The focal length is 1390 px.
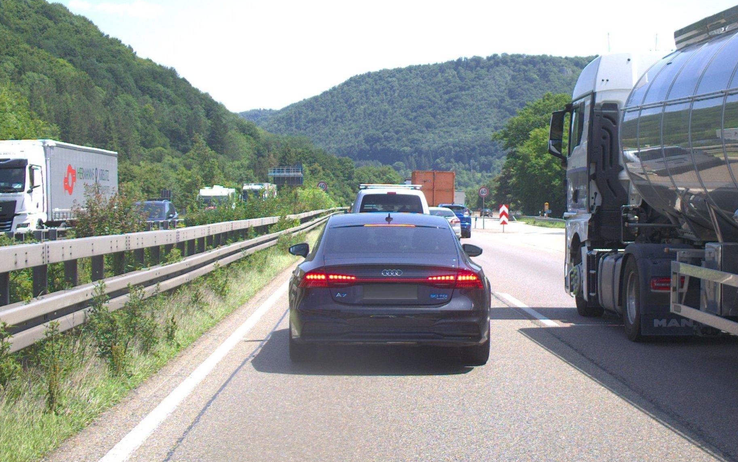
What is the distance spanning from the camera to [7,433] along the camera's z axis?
814cm

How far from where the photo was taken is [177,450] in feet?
28.3

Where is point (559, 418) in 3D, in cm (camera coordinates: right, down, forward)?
(136, 133, 994)

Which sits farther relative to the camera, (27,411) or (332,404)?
(332,404)

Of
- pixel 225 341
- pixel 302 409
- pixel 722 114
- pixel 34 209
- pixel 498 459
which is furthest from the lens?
pixel 34 209

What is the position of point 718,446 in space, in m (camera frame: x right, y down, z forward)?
(2.23, 1.36, 8.84)

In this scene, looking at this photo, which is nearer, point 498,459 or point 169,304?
point 498,459

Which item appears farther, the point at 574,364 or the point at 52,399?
the point at 574,364

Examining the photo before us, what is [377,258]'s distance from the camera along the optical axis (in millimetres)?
12000

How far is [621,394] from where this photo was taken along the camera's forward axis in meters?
11.3

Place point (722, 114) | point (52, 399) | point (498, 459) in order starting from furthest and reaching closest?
point (722, 114) > point (52, 399) > point (498, 459)

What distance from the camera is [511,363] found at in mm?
13356

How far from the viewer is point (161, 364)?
1244cm

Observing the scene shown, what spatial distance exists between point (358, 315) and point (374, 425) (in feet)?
7.93

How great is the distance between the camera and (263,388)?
37.4 feet

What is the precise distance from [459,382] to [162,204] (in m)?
10.6

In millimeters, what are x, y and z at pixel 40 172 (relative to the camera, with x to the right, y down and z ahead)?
(-11840, -2094, 50101)

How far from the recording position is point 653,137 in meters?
15.4

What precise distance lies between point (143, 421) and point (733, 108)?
6042mm

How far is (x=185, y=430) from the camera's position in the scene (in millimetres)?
9332

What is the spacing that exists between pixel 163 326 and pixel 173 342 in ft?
3.73

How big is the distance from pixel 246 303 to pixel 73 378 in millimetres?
9606

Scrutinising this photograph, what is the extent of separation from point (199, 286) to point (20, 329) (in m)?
9.96
